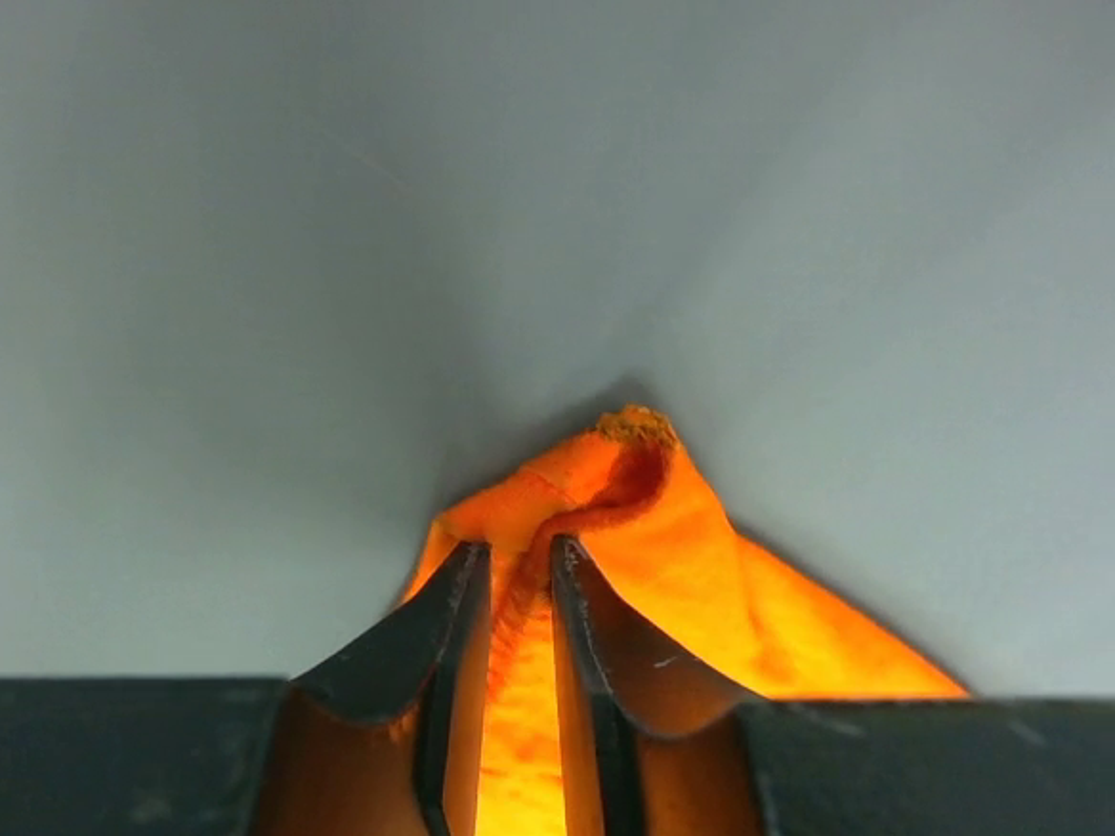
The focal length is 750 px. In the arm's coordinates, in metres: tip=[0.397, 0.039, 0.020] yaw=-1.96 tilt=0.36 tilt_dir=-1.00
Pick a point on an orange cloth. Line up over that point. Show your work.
Orange cloth: at (621, 485)
Spot straight below the gripper: (518, 555)
Error right in the picture ~ 0.020 m
Error up in the picture ~ 0.015 m
Picture right, in the arm's axes = (cos(yaw), sin(yaw)) = (cos(-1.96), sin(-1.96)) = (-0.379, -0.925)
Picture up, in the arm's axes = (-sin(yaw), cos(yaw)) = (0.925, -0.379)
Move = error right * picture right + error up * picture up = 0.020 * (-0.379, -0.925) + 0.015 * (0.925, -0.379) = (0.006, -0.024) m
Target = tip + move = (0.397, 0.039) + (0.006, -0.024) = (0.403, 0.015) m
Distance to move = sqrt(0.006**2 + (-0.024)**2) = 0.025 m
Lined up before the move (within 0.02 m)? 0.025 >= 0.02, so no
